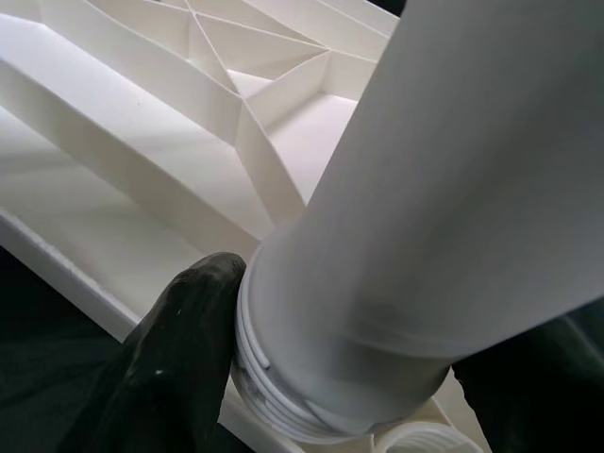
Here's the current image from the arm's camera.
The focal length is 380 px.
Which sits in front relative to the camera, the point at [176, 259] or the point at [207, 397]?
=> The point at [207, 397]
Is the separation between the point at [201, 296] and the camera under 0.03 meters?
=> No
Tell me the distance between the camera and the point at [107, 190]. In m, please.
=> 0.169 meters
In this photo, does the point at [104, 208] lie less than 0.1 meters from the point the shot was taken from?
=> No
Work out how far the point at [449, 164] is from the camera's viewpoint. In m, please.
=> 0.050 meters
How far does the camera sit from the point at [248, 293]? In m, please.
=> 0.071 meters
